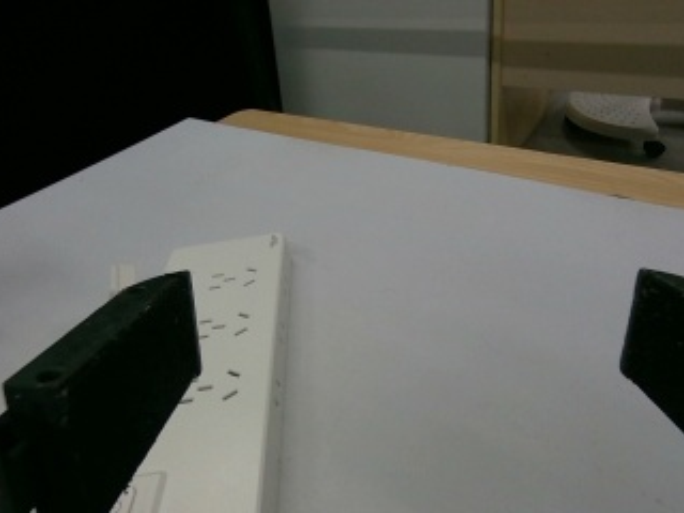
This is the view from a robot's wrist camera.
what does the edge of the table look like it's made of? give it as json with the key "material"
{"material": "wood"}

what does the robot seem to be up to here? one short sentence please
it looks like the open gripper is working near a white power strip, but the exact task isn't clear.

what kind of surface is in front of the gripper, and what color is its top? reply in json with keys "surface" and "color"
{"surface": "table", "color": "white"}

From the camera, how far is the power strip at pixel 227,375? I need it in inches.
Around 9.7 in

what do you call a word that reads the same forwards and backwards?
a word like that is called a palindrome.

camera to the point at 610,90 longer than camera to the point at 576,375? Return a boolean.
True

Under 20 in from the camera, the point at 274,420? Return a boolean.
True

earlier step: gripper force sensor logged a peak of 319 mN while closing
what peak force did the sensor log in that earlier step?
319 mN

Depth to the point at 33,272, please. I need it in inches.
Around 16.0 in

